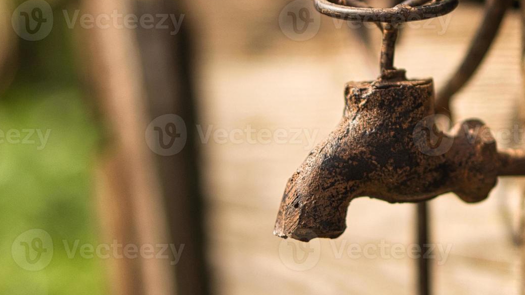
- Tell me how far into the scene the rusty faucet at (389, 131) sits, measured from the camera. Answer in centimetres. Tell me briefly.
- From the viewpoint of this photo, the rusty faucet at (389, 131) is 38.2 cm away.
